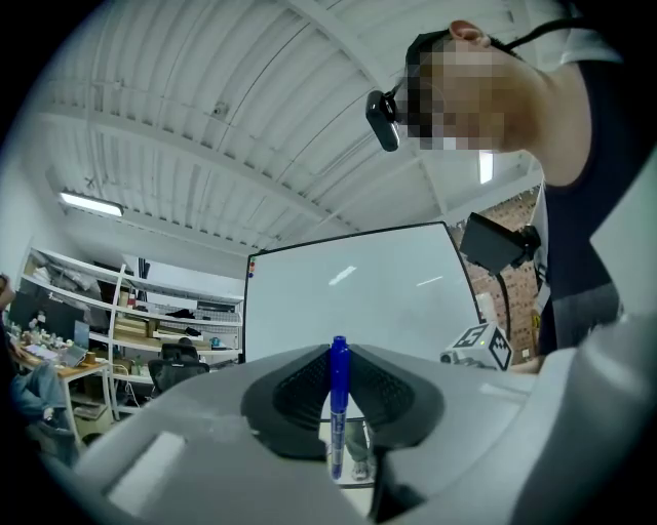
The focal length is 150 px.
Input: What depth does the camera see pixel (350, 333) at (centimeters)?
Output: 63 centimetres
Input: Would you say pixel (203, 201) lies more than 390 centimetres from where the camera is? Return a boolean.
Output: false
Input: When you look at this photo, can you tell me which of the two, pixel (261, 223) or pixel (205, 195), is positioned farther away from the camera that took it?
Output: pixel (261, 223)
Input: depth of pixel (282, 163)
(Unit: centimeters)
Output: 141 centimetres
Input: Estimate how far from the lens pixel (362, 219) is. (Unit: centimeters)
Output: 244 centimetres
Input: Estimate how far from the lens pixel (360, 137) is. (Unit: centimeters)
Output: 125 centimetres
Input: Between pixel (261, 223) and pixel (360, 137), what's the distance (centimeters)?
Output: 174 centimetres
